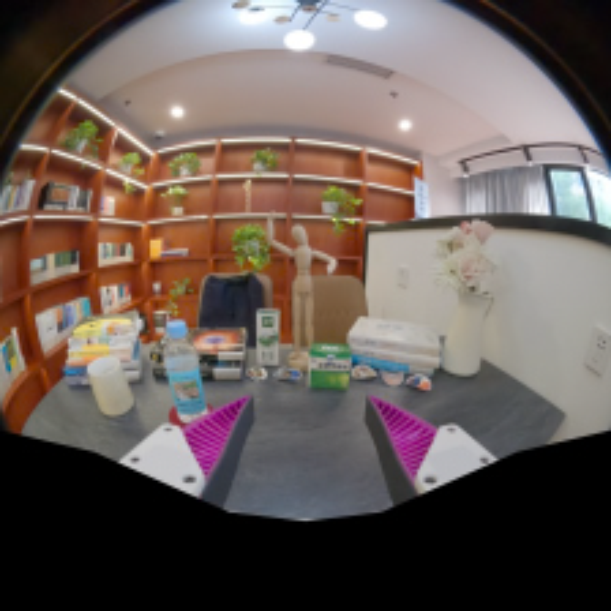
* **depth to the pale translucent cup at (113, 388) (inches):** 11.2
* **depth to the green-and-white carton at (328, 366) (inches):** 17.7
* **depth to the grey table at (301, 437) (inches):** 12.7
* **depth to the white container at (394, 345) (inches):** 20.3
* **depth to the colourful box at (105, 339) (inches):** 16.0
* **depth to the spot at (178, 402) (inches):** 12.0
